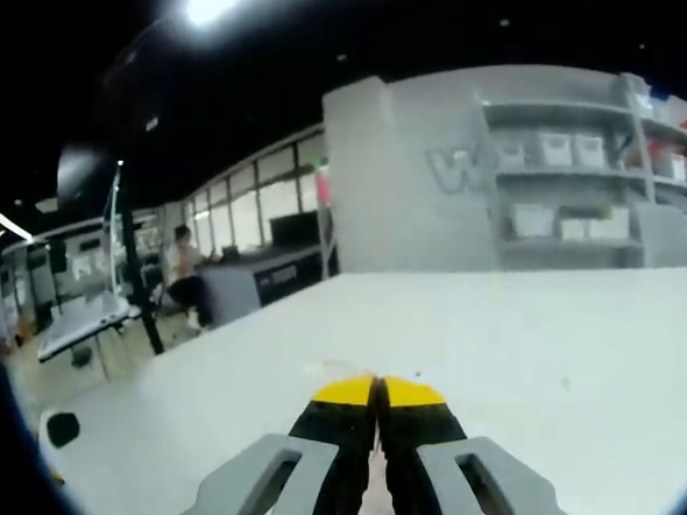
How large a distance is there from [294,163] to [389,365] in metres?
3.719

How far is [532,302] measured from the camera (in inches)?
17.45

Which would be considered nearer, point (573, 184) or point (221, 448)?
point (221, 448)

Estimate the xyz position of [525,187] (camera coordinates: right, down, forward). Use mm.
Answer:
(1682, -684, 1789)

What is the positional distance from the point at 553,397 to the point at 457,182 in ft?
7.800

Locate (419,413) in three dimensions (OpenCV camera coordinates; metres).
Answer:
(0.026, 0.055, 0.072)

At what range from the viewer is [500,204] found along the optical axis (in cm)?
194.7

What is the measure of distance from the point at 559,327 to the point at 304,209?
11.722ft

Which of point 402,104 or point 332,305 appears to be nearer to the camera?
point 332,305

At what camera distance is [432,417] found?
67 mm

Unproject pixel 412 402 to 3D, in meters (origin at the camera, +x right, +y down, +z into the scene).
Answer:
(0.025, 0.055, 0.080)

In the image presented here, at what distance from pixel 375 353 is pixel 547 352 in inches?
11.19

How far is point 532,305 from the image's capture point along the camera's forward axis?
0.427 metres

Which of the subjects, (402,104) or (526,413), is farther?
(402,104)

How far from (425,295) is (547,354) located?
1.314 feet

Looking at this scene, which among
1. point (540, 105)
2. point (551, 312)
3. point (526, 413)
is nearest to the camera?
point (526, 413)

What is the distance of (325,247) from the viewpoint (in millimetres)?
2658

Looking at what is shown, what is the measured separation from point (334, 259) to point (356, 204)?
64.8 centimetres

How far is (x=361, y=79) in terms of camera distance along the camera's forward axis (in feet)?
7.549

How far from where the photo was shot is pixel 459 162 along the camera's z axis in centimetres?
213.4

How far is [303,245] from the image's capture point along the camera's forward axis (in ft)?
8.762

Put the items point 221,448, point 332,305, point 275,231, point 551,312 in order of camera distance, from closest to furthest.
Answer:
point 221,448 → point 551,312 → point 332,305 → point 275,231

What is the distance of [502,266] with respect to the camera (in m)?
1.864
